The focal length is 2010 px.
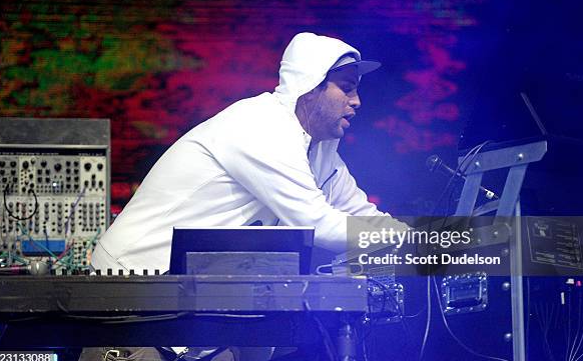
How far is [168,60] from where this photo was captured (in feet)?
35.5

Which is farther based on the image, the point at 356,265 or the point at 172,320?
the point at 356,265

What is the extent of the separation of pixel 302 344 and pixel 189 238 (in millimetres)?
385

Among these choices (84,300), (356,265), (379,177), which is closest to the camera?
(84,300)

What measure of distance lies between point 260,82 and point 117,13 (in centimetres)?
85

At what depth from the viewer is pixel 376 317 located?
6214 mm

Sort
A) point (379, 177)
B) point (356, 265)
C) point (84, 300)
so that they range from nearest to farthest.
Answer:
point (84, 300) < point (356, 265) < point (379, 177)

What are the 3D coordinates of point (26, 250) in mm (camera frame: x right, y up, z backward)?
(-1199, -317, -9117)

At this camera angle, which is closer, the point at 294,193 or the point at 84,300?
the point at 84,300

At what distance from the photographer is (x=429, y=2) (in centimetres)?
1084

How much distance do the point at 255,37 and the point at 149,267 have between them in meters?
4.86

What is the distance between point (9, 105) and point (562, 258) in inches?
188

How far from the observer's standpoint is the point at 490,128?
6856mm

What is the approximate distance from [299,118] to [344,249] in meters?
1.29

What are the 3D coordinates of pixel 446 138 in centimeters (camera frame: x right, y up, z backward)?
(83, 22, -1074)

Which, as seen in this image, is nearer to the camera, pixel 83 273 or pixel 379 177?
pixel 83 273

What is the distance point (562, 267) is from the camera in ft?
21.4

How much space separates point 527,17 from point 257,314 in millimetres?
5059

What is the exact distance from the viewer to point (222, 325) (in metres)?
4.95

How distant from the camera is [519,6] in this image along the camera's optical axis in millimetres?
9946

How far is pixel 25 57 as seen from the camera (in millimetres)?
10618

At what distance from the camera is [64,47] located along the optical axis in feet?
35.0

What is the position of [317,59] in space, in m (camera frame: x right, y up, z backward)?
(0.09, 0.44, -7.24)
